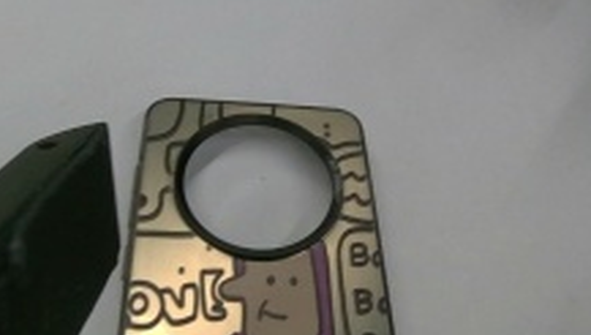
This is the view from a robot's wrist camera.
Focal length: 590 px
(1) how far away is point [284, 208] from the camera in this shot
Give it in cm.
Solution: Roughly 21 cm.
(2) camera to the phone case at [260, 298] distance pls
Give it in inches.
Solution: It's roughly 7 in from the lens.
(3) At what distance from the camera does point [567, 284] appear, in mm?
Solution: Close to 208 mm.
